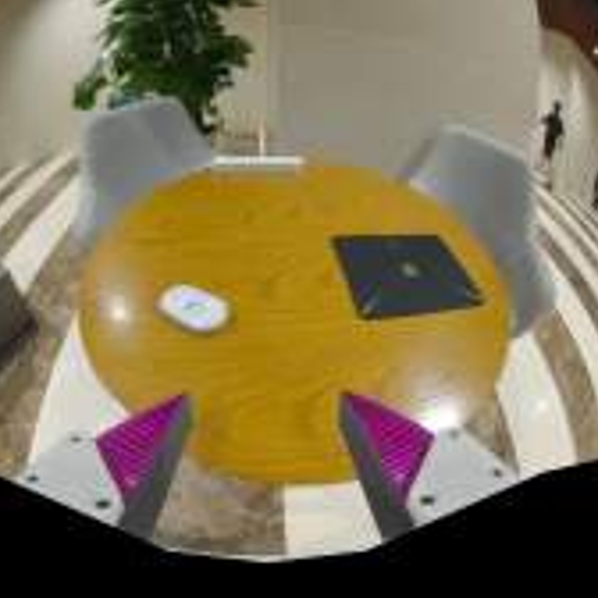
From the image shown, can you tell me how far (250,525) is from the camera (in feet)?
2.71

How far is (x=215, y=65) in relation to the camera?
1.17 meters

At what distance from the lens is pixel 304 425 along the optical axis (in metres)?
0.33

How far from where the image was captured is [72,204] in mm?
2029

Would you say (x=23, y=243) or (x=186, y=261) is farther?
(x=23, y=243)

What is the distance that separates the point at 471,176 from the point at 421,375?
3.527ft

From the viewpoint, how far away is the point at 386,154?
1.23 m

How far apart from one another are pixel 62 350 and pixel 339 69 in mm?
1739

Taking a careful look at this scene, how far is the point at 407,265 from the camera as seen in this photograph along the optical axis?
21.02 inches

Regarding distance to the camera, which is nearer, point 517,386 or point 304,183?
point 304,183

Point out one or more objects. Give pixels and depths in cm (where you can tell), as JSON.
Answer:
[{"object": "white mouse", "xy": [197, 311], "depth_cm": 39.6}, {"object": "round wooden table", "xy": [297, 364], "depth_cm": 38.5}, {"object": "tall potted plant", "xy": [169, 19]}, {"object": "person", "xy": [553, 133]}, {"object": "dark square mouse mat", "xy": [411, 275], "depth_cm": 51.4}]

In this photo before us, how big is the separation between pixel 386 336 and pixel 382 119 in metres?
1.08

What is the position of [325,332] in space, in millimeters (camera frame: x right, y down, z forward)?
(37, 46, 423)

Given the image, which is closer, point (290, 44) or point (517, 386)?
point (290, 44)

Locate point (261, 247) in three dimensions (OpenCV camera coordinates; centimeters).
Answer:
(-6.5, -9.0, 54.0)

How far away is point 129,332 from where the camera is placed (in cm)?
38.9

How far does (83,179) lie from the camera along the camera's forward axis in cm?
96.0

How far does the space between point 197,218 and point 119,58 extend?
1.50m
